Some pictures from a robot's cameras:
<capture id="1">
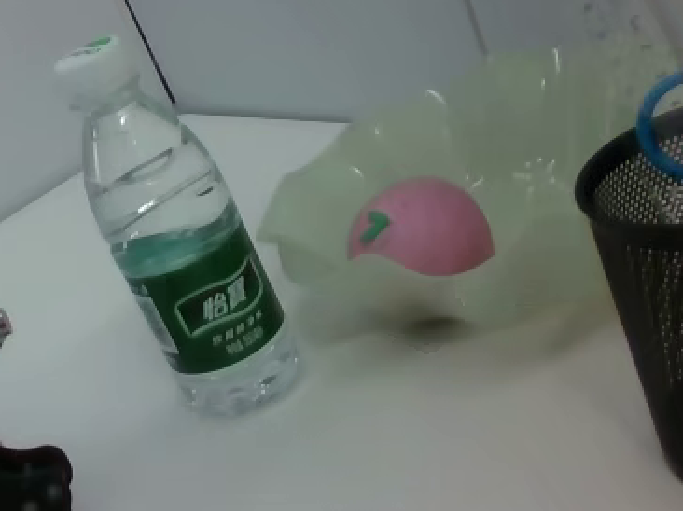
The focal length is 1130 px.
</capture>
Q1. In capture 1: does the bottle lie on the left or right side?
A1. left

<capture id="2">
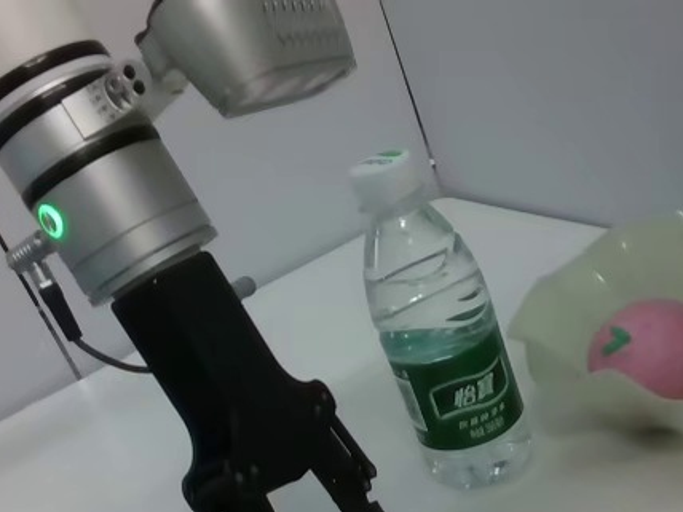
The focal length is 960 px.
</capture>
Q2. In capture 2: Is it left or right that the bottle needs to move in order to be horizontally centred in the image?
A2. left

